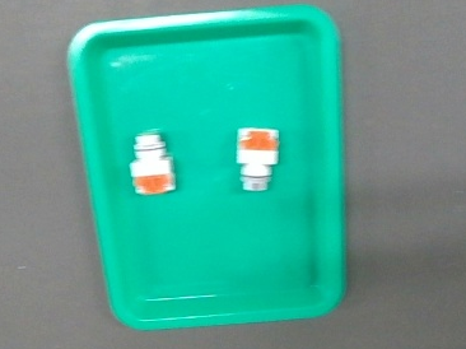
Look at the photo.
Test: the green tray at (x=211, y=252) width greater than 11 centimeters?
Yes.
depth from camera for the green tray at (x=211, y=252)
Roughly 0.570 meters from the viewpoint.
